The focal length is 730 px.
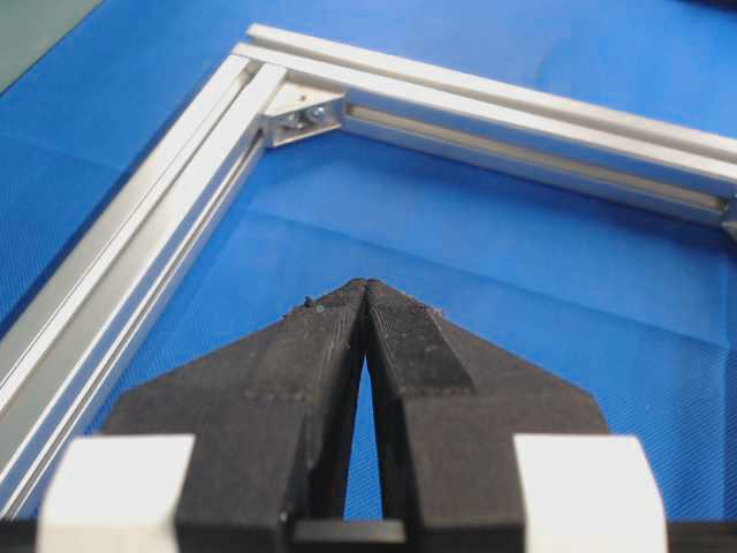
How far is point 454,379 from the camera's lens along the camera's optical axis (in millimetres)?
84

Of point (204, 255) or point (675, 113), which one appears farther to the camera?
point (675, 113)

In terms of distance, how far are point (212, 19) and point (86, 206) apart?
162mm

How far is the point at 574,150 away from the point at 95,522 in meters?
0.300

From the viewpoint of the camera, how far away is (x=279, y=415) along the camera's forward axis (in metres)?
0.073

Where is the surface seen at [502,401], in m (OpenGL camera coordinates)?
(0.015, -0.013, -0.075)

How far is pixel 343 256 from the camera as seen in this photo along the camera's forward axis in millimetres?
302

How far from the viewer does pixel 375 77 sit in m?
0.351

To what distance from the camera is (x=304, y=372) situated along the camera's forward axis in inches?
3.40

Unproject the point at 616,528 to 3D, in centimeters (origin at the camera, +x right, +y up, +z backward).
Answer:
(2.2, -2.1, -6.1)

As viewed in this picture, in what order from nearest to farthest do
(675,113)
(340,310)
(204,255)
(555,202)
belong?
(340,310) → (204,255) → (555,202) → (675,113)

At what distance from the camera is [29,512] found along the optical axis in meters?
0.223

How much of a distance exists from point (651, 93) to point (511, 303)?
0.182m

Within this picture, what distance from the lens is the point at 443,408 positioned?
0.241 ft

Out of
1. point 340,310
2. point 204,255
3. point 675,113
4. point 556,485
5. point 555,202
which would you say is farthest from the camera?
point 675,113

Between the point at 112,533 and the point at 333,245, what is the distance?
24.7 centimetres

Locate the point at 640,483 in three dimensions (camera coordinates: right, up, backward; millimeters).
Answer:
(25, -18, -64)

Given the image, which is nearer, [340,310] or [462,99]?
[340,310]

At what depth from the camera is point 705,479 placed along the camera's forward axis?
246 millimetres

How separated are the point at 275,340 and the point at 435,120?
0.260 metres

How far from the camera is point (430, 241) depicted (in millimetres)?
311

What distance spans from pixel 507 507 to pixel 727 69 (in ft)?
1.425
